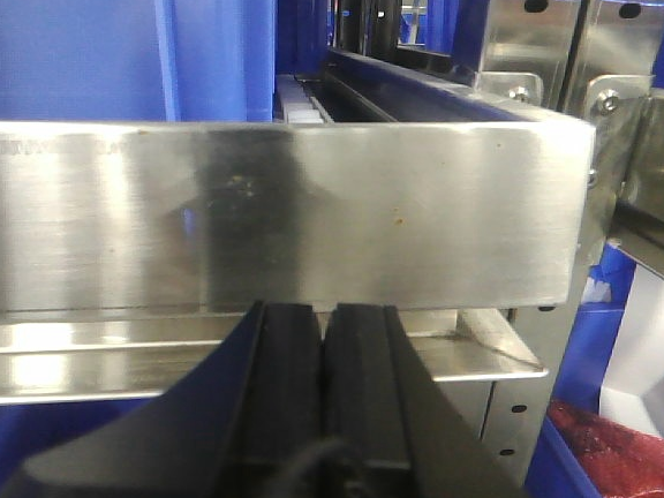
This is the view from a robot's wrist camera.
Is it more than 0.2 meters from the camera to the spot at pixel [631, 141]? yes
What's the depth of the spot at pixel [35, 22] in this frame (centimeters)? about 18.9 centimeters
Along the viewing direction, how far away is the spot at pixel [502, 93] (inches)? about 11.8 inches
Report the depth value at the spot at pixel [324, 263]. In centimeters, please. about 19.8 centimeters
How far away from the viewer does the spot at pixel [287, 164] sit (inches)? about 7.2 inches
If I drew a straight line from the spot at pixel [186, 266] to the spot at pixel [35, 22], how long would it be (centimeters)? about 9.9 centimeters
